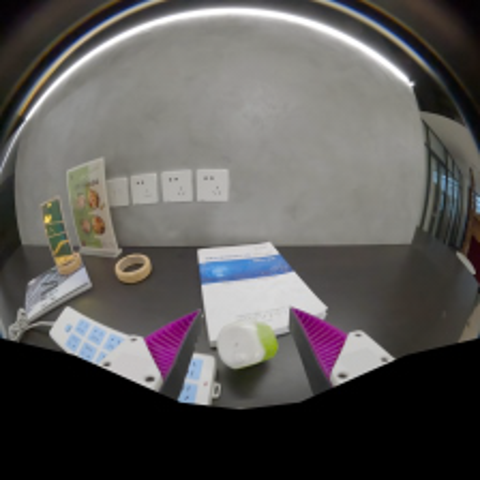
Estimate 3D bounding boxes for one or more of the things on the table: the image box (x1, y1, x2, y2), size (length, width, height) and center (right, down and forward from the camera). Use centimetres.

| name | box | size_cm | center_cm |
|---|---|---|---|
| white and green bottle | [216, 319, 279, 369] | [7.6, 4.2, 10.0] | [1.1, 14.9, 20.4] |

